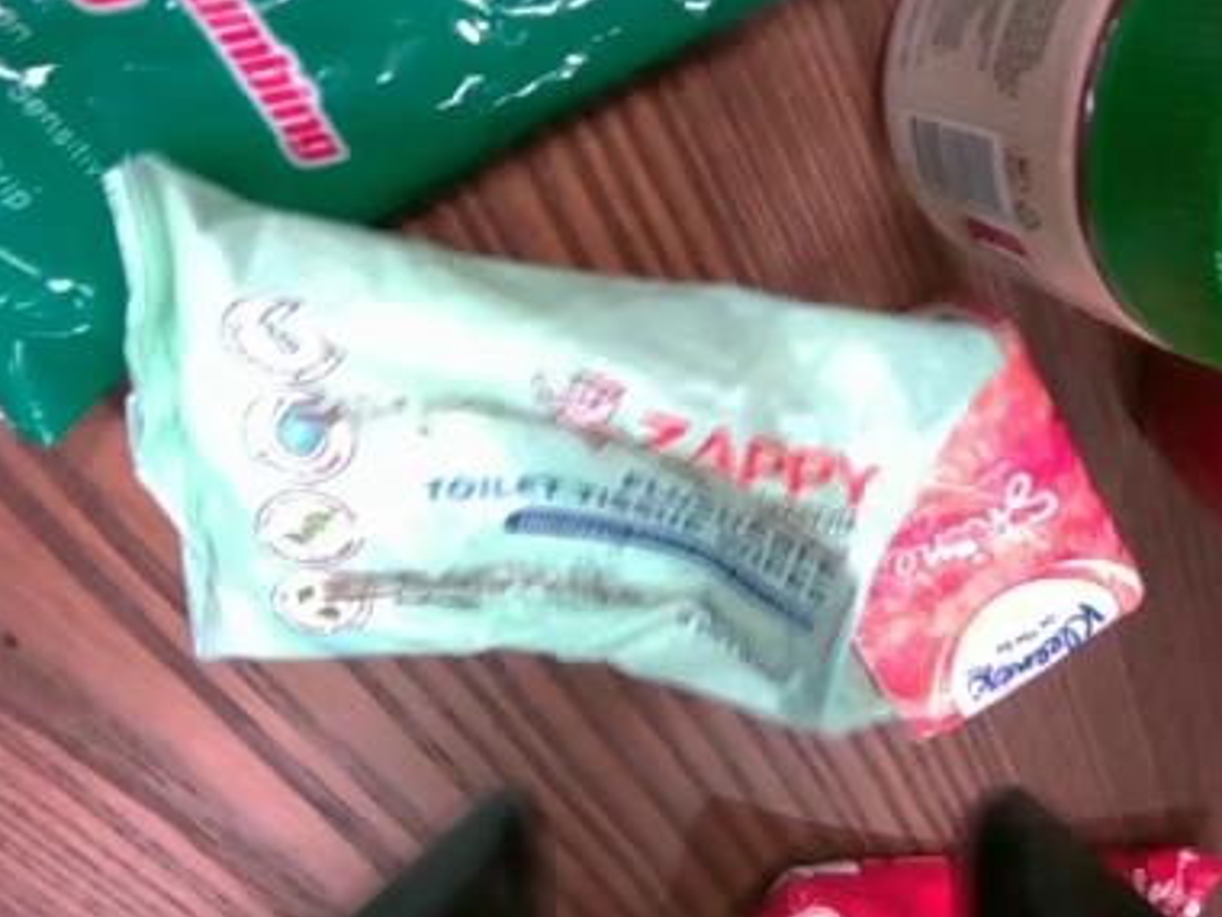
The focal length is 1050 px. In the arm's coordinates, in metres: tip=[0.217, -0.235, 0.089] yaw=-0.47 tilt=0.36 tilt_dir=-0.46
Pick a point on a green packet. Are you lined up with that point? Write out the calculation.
Green packet: pixel (487, 455)
Where the gripper would land: (598, 516)
Gap right in the picture ≈ -0.015 m
Gap up in the picture ≈ 0.012 m
Picture right, in the arm's axes = (cos(yaw), sin(yaw)) = (cos(-0.47), sin(-0.47)) = (0.892, -0.453)
Picture up, in the arm's axes = (-sin(yaw), cos(yaw)) = (0.453, 0.892)
Move = gap right × picture right + gap up × picture up = -0.015 × (0.892, -0.453) + 0.012 × (0.453, 0.892) = (-0.008, 0.017) m
Goal = tip + move = (0.217, -0.235) + (-0.008, 0.017) = (0.209, -0.218) m
Length of the move = √((-0.008)² + 0.017²) = 0.019 m
Lined up (within 0.02 m)? 0.019 < 0.02, so yes
